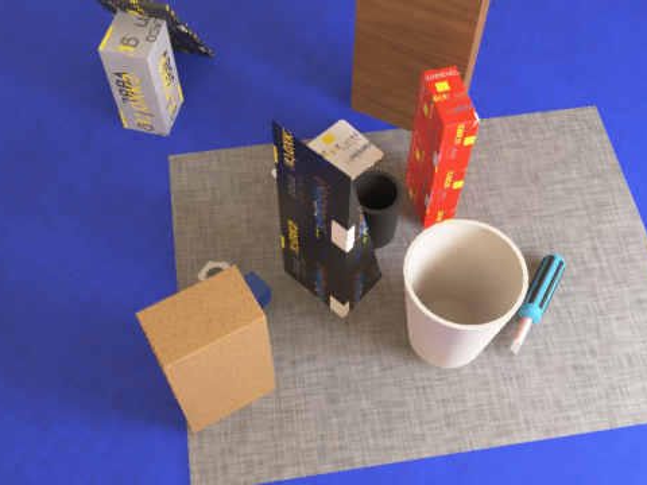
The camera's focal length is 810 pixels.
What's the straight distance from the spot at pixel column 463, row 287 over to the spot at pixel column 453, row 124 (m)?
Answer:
0.13
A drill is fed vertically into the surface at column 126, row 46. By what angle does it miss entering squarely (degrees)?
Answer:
1
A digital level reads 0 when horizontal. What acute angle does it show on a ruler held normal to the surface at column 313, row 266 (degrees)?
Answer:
0
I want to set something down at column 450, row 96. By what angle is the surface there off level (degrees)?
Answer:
0
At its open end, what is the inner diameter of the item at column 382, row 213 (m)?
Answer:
0.03
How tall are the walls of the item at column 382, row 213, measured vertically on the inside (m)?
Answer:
0.05
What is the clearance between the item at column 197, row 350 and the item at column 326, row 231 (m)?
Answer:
0.06
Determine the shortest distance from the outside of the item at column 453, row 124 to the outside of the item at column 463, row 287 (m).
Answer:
0.05
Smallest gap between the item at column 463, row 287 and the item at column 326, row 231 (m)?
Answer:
0.03
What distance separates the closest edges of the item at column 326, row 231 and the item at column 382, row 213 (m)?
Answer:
0.01
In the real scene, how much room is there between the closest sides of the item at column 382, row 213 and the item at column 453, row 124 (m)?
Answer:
0.02
